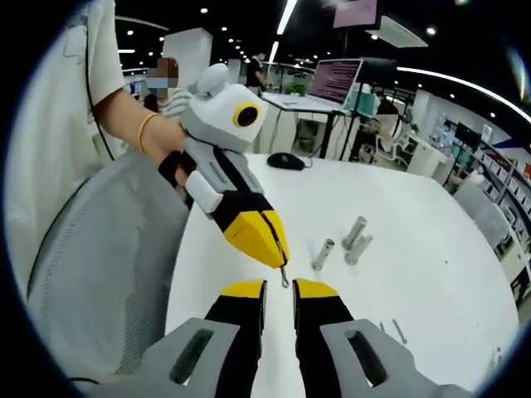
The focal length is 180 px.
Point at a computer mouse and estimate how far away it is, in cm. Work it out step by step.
Position in the image: (284, 161)
Endpoints: (268, 158), (304, 163)
Size in pixels = √((304 − 268)² + (163 − 158)²) = 36 px
Actual size ≈ 10.7 cm
Depth = focal length × actual size / size in pixels = 180 × 10.7 / 36 = 53.5 cm
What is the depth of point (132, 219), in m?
0.20
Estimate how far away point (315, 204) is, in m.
0.39
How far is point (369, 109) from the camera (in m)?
1.45
